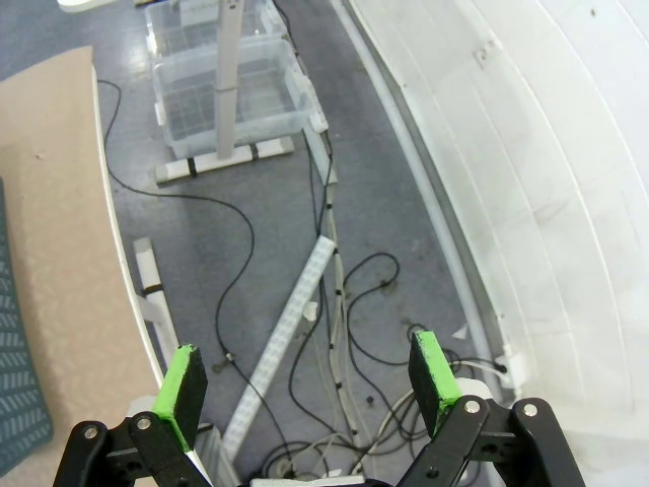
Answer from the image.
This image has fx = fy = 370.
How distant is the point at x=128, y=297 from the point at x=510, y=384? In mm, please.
approx. 1356 millimeters
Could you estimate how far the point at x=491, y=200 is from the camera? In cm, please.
approx. 116.2 centimeters
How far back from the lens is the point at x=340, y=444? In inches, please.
approx. 44.3 inches
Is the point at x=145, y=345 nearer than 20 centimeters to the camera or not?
no
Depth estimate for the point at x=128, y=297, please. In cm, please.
approx. 28.7 centimeters
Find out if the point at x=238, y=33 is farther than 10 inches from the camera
yes
